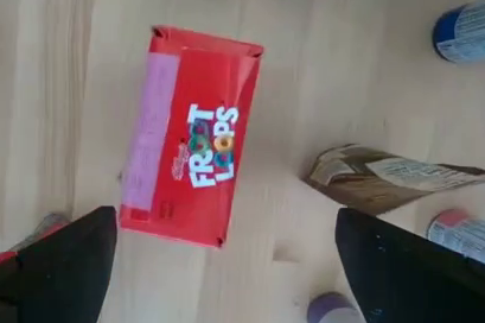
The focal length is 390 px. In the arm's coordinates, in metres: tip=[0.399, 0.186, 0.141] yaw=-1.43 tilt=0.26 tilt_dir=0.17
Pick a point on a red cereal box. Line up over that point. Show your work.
Red cereal box: pixel (186, 149)
Where the gripper would land: (224, 203)
Gap right in the picture ≈ -0.013 m
Gap up in the picture ≈ 0.019 m
Picture right, in the arm's axes = (cos(yaw), sin(yaw)) = (cos(-1.43), sin(-1.43)) = (0.140, -0.990)
Picture up, in the arm's axes = (-sin(yaw), cos(yaw)) = (0.990, 0.140)
Move = gap right × picture right + gap up × picture up = -0.013 × (0.140, -0.990) + 0.019 × (0.990, 0.140) = (0.017, 0.016) m
New position = tip + move = (0.399, 0.186) + (0.017, 0.016) = (0.416, 0.202) m
Length of the move = √(0.017² + 0.016²) = 0.023 m
Already lined up (within 0.02 m)? 0.023 ≥ 0.02, so no
